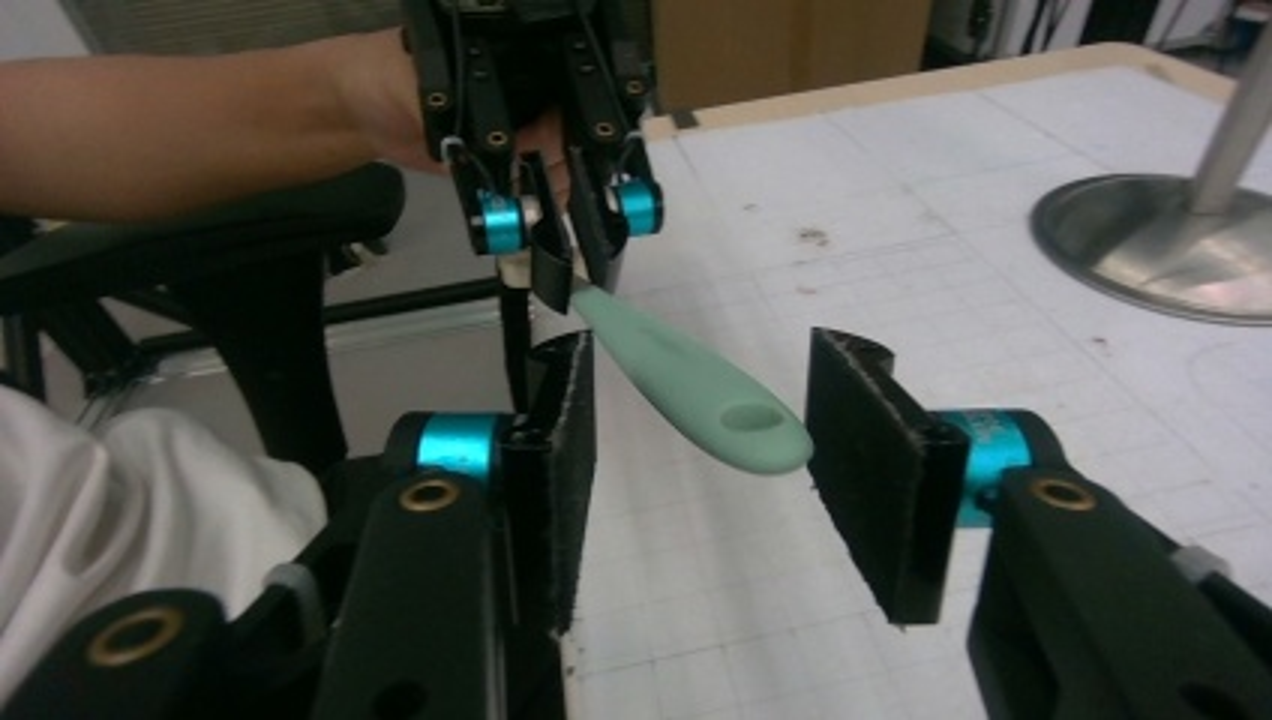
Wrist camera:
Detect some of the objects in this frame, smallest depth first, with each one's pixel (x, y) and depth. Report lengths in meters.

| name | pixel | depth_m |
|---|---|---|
| round metal stand | [1201, 247] | 0.328 |
| black chair | [250, 274] | 0.413 |

